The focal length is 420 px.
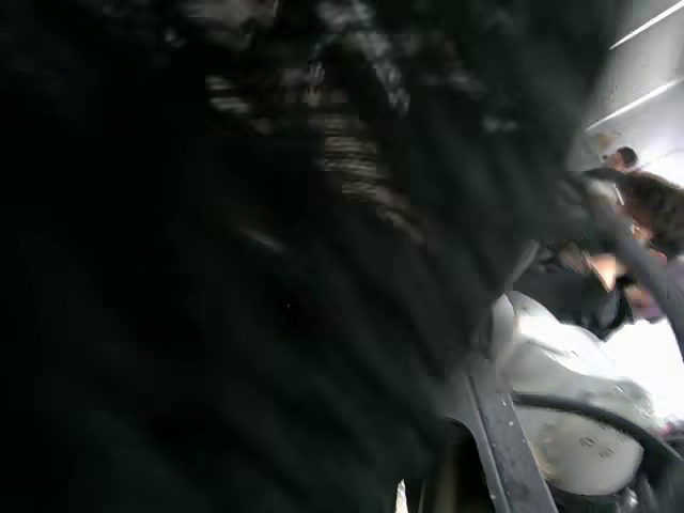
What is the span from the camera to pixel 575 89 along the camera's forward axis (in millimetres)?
78

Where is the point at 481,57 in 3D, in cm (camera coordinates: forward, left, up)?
(6.2, -2.1, 3.0)

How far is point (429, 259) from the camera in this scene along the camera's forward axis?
7.2 centimetres

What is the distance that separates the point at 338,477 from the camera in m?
0.070

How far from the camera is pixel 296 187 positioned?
6.3 cm

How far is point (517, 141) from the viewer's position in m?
0.068

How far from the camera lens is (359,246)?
6.5 centimetres

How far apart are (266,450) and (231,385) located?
0.011 metres

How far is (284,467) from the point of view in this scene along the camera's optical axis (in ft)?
0.213

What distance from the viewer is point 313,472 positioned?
0.221 feet

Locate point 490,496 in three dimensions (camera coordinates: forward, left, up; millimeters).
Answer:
(61, -22, -35)

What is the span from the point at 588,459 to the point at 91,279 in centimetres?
19.3

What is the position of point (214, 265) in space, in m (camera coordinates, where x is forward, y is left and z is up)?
(0.067, 0.020, -0.001)

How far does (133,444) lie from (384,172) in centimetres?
5.5

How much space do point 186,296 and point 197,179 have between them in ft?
0.060

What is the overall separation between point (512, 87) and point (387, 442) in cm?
6.3

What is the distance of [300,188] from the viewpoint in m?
0.063

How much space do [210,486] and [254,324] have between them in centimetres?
2.5
